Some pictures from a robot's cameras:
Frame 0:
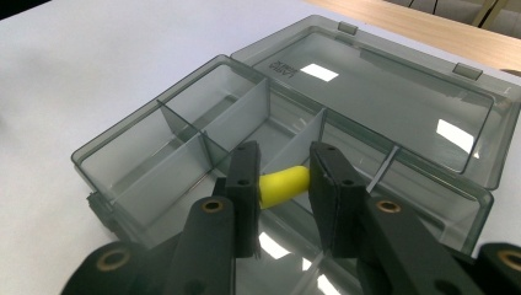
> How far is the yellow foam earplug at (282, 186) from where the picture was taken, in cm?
8.9
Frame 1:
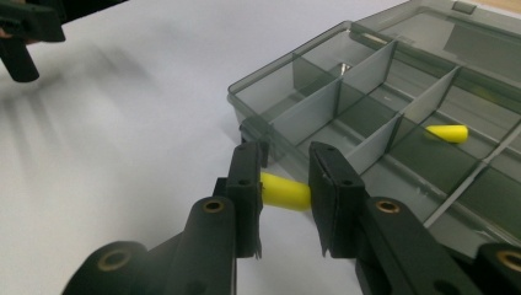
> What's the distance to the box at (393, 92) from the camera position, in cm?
22.7
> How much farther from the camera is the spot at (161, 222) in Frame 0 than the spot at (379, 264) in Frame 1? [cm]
11.2
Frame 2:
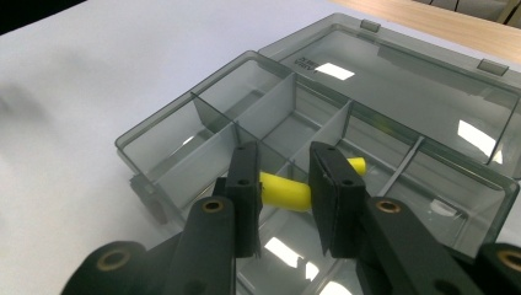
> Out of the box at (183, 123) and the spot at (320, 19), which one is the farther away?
spot at (320, 19)
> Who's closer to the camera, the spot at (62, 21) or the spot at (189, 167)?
spot at (189, 167)
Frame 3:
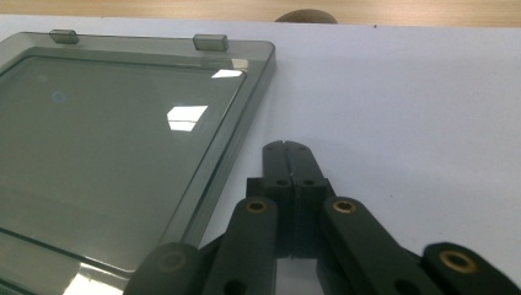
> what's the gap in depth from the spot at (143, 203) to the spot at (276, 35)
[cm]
6.3
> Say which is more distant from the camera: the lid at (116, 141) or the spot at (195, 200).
lid at (116, 141)
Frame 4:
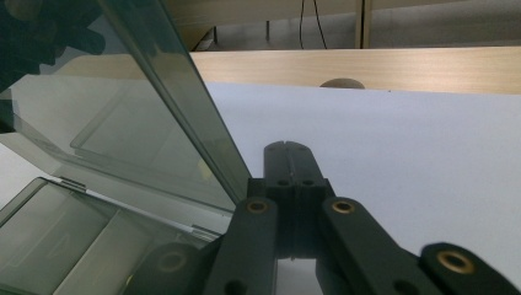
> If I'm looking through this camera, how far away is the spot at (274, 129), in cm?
23.8
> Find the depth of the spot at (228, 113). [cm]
26.7
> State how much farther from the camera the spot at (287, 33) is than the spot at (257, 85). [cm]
137.8
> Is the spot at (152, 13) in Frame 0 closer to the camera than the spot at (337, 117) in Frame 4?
no
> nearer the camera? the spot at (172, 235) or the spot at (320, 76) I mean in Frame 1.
spot at (172, 235)
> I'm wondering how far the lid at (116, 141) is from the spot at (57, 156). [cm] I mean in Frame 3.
3.4
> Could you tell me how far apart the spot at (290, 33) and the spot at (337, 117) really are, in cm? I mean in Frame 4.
158.6
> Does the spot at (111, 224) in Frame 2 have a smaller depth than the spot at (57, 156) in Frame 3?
no
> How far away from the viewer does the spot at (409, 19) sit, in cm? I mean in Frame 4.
150.1
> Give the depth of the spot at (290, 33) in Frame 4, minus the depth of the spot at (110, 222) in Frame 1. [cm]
147.2
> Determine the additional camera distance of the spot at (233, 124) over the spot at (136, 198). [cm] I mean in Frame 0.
3.7
